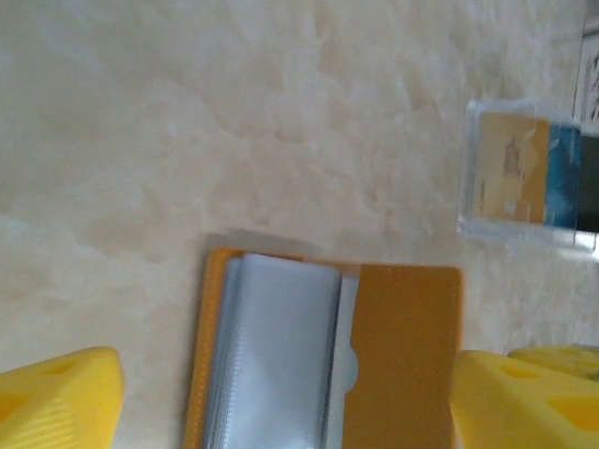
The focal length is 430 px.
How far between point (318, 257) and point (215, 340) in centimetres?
7.7

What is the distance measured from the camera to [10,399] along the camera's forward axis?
0.069 m

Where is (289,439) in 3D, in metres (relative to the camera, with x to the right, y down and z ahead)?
(-0.005, 0.104, 0.209)

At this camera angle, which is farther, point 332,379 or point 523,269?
point 523,269

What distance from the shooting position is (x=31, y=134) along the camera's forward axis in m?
0.140

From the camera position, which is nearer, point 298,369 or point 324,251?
point 298,369

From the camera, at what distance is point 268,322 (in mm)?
198

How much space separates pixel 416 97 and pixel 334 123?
0.087m

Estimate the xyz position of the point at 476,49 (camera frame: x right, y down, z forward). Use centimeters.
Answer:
(14.6, -14.5, 35.4)

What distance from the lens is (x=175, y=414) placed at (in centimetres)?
17.9

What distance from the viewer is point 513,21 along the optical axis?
40.4 cm

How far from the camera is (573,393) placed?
73 millimetres

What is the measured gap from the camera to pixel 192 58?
180 millimetres

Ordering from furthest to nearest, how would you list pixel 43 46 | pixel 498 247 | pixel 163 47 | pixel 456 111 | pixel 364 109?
pixel 498 247, pixel 456 111, pixel 364 109, pixel 163 47, pixel 43 46

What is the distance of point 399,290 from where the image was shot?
0.672 feet

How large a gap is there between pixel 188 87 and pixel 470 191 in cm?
24.3

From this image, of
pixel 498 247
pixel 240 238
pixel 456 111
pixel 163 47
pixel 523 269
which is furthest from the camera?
pixel 523 269

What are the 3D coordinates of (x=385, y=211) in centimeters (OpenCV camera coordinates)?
(5.4, -0.8, 27.5)

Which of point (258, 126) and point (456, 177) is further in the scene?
point (456, 177)

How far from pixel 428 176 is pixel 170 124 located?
197 mm

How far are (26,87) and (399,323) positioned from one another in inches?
7.00

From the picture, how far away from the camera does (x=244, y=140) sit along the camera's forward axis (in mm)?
200

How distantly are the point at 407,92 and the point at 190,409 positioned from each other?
0.232m
